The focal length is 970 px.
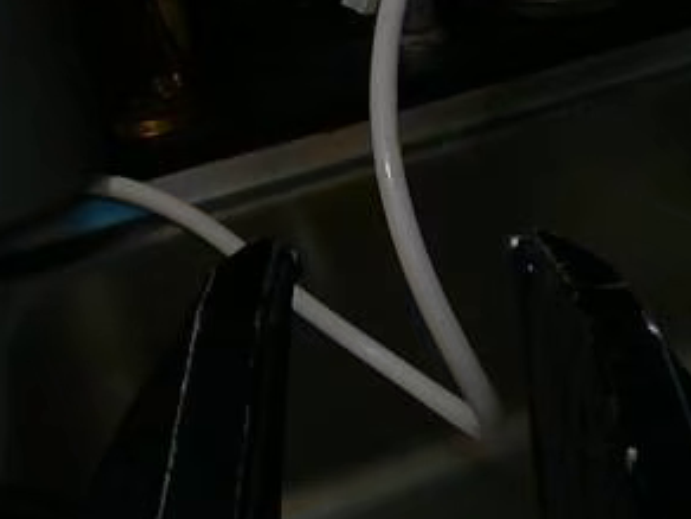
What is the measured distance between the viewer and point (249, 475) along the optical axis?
0.238 ft

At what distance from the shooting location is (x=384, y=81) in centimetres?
35.9

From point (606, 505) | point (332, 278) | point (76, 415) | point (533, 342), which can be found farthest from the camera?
point (332, 278)

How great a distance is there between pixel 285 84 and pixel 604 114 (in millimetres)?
171

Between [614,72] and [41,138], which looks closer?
[41,138]

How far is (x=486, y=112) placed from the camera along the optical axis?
1.632ft

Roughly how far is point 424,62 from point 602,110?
0.317ft

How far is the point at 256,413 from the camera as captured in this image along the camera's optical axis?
78mm

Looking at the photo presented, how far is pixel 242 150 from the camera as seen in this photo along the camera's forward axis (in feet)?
1.554

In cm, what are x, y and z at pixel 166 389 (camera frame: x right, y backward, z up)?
(-1.4, -8.0, -1.0)

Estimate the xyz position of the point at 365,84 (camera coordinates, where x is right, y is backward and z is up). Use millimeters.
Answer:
(10, -514, 94)

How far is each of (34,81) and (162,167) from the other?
0.281 ft

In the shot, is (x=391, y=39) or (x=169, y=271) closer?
(x=391, y=39)

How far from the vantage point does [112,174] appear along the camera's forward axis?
45.7 centimetres

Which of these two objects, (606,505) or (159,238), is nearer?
(606,505)

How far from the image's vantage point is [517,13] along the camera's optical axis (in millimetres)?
551

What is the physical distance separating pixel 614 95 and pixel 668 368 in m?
0.453

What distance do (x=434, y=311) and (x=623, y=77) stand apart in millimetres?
231

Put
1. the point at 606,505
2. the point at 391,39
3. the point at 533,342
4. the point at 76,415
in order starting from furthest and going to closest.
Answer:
the point at 76,415
the point at 391,39
the point at 533,342
the point at 606,505

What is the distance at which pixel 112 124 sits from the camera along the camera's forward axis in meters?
0.467

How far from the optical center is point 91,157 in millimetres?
433

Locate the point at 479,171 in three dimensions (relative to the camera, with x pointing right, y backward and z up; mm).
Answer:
(67, -494, 45)

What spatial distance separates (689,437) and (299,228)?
0.402m
